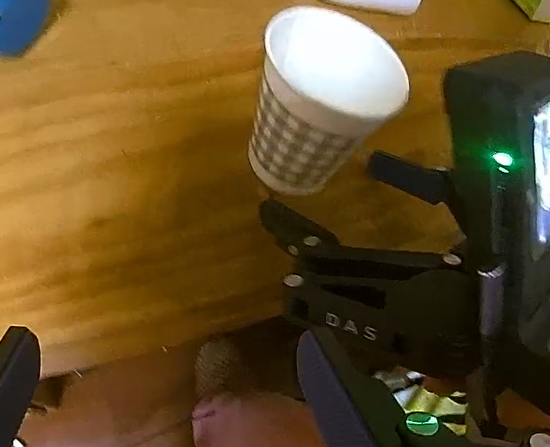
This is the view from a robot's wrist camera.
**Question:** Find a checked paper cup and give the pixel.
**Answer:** (x=318, y=101)

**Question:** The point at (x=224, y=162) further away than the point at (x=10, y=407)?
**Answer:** Yes.

